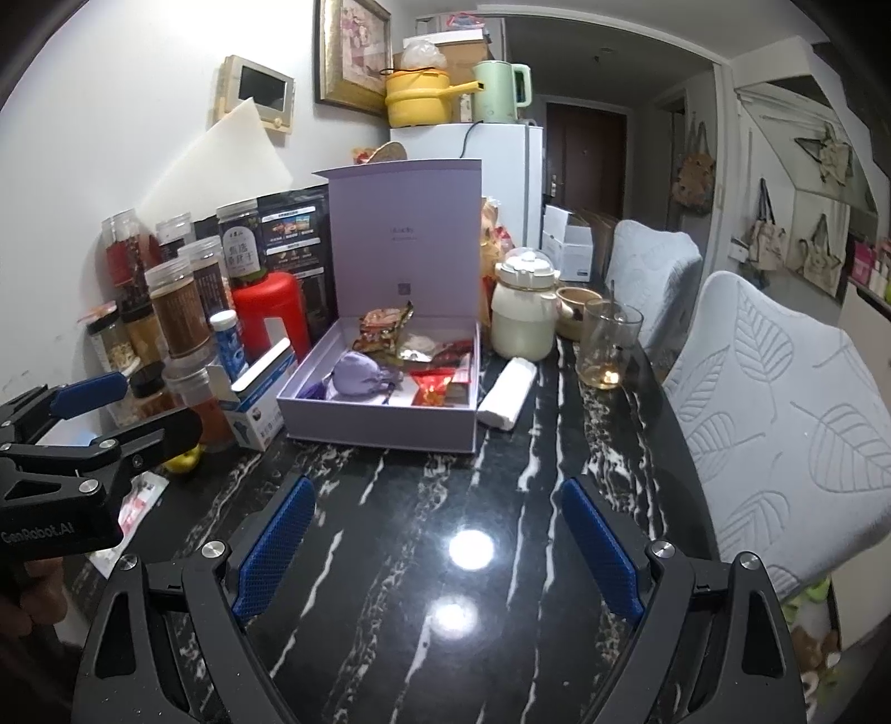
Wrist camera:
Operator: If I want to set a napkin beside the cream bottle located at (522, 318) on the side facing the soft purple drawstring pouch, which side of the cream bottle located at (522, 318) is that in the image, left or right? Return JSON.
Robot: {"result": "left"}
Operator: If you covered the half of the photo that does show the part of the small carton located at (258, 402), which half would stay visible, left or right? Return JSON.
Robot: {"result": "right"}
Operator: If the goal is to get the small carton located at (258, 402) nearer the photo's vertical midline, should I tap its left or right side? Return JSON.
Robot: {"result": "left"}
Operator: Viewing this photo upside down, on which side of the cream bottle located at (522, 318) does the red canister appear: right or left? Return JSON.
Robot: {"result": "right"}
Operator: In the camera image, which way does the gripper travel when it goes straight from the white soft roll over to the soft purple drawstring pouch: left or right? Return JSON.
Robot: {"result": "left"}
